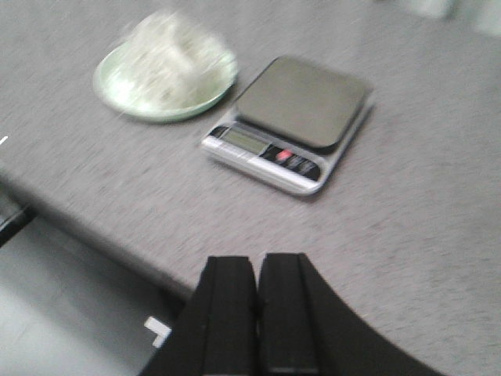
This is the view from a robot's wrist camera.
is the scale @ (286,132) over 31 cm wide no
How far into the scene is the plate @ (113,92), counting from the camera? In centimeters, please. 50.1 cm
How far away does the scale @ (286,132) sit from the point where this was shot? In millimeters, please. 434 mm
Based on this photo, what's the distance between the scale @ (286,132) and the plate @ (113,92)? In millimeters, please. 234 mm
